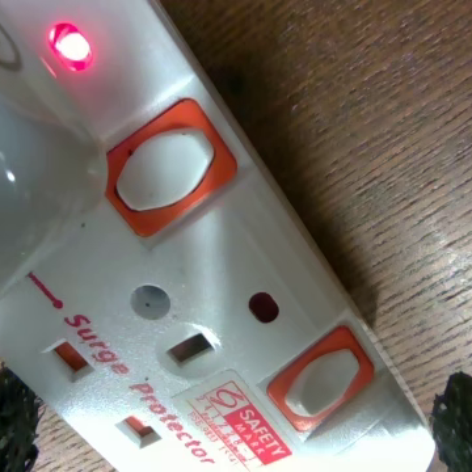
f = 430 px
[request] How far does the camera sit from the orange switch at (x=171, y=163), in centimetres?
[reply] 7.1 cm
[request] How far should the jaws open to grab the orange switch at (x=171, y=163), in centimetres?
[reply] 2.2 cm
